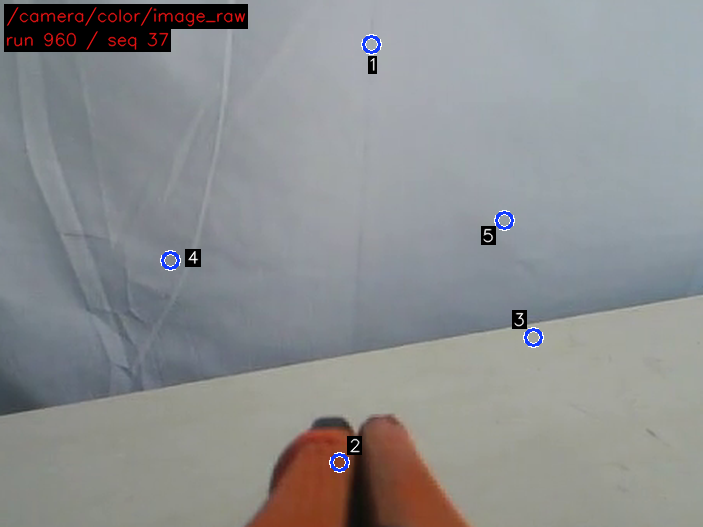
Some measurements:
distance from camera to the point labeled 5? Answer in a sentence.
Measured from the camera, the point labeled 5 is 88.7 cm away.
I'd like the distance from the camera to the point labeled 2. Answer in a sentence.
Relative to the camera, the point labeled 2 sits at a depth of 9.8 cm.
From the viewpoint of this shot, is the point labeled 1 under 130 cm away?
yes
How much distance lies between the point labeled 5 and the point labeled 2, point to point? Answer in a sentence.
From the point labeled 5 to the point labeled 2 it is 81.3 cm.
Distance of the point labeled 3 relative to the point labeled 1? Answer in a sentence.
The actual distance between the point labeled 1 and the point labeled 3 is close to 34.2 cm.
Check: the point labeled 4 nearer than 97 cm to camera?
yes
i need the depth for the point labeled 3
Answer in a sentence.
The point labeled 3 appears at a camera distance of 79.9 cm.
